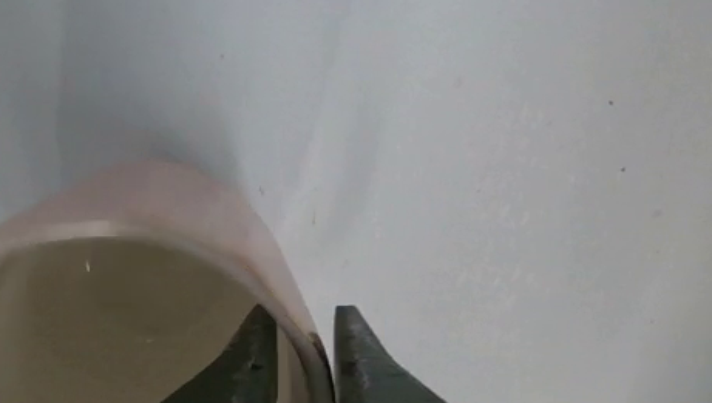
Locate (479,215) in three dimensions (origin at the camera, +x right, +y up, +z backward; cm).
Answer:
(4.2, -0.5, -23.4)

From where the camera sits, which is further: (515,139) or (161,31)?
(515,139)

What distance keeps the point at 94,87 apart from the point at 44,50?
19mm

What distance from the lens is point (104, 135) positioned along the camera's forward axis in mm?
214

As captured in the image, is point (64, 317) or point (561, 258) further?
point (561, 258)

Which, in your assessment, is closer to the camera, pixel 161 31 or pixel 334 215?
pixel 161 31

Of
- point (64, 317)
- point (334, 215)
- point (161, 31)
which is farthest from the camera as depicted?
point (334, 215)

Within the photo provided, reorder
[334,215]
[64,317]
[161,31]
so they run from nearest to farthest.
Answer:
[64,317]
[161,31]
[334,215]

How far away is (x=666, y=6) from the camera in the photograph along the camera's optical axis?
0.734 ft

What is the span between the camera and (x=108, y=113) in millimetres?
212

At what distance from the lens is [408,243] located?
234mm

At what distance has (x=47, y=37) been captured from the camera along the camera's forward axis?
20.5cm

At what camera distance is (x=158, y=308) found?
20.7cm

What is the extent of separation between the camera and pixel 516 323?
246 mm

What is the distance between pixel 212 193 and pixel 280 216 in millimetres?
34

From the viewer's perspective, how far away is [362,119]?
0.22 metres

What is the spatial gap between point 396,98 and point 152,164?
0.269 ft

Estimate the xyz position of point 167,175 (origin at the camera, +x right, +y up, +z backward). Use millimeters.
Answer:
(-56, 8, -196)

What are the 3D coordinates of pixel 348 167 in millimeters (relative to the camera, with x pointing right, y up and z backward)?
(-3, 11, -225)

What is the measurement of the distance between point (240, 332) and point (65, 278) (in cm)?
9.5

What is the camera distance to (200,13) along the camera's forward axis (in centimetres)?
20.8

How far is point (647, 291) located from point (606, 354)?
0.093ft

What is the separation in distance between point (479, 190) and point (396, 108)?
1.61 inches
